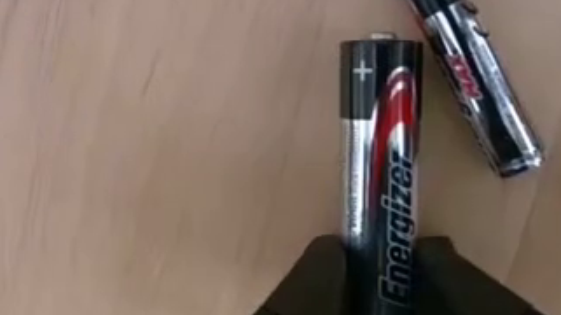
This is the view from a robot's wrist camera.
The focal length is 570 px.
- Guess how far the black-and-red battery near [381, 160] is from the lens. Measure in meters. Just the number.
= 0.083
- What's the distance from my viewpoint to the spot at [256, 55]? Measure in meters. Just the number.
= 0.090
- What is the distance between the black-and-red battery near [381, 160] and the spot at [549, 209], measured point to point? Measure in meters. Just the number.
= 0.029
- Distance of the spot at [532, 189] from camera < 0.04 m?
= nope
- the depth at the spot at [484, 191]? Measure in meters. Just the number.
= 0.088
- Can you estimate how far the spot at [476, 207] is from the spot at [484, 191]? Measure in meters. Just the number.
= 0.003
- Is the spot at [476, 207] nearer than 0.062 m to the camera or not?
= nope
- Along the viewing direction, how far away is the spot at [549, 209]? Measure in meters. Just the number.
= 0.087
